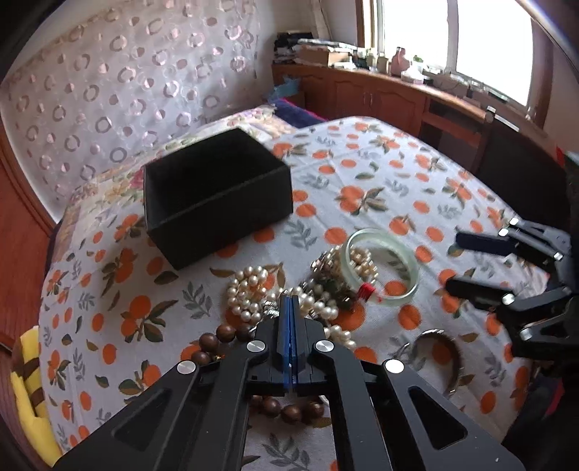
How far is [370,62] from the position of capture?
119.4 centimetres

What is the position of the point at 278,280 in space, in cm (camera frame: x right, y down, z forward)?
(-0.9, 2.7, 17.8)

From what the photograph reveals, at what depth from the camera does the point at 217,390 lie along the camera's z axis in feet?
0.18

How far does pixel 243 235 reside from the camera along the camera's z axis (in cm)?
20.3

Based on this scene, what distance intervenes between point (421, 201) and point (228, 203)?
212mm

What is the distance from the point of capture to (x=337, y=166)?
0.27 m

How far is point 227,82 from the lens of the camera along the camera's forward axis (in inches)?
59.81

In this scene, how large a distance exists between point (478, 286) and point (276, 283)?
0.494 feet

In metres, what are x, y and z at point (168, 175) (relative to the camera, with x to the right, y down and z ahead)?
(-0.146, -0.086, 0.231)

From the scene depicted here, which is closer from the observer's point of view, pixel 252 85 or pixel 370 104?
pixel 370 104

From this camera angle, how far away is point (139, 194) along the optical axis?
2.505 feet

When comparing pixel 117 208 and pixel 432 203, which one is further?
pixel 117 208

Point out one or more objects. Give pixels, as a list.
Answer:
- jade bangle (379, 268)
- pearl necklace (250, 294)
- open black box (217, 192)
- silver bangle (437, 359)
- yellow cushion (25, 399)

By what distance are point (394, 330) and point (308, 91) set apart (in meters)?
1.94

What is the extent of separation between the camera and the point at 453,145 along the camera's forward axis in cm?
115.0

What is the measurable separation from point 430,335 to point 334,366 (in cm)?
11.8

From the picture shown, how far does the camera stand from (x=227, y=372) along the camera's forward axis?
6.4 cm

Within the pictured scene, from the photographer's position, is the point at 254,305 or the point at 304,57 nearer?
the point at 254,305
